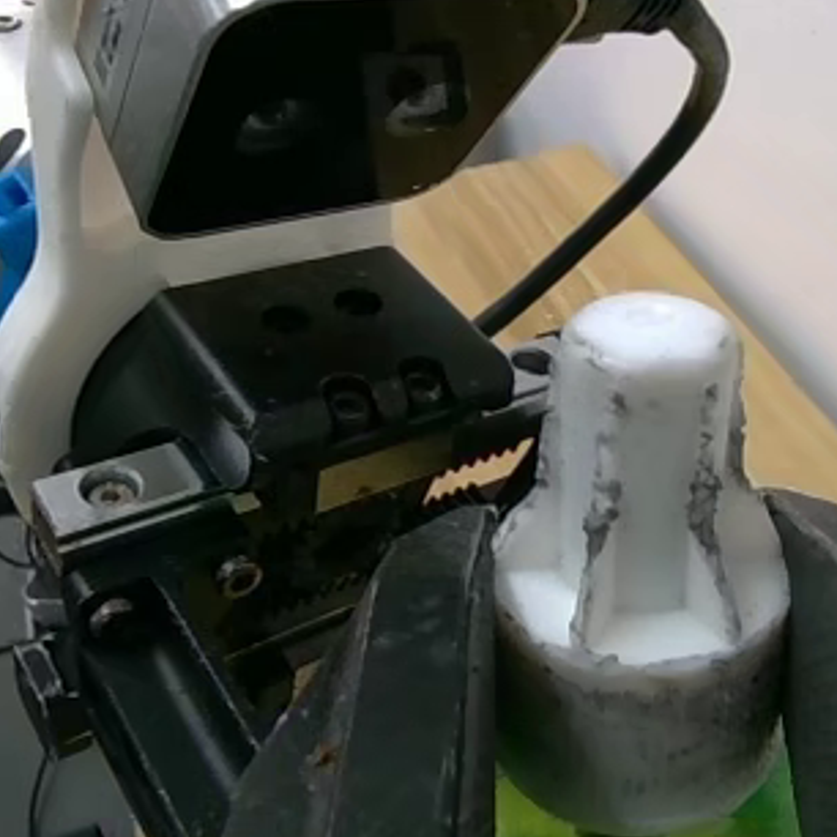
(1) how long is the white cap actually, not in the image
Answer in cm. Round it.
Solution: That's around 4 centimeters.
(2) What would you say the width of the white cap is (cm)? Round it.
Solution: About 2 centimeters.
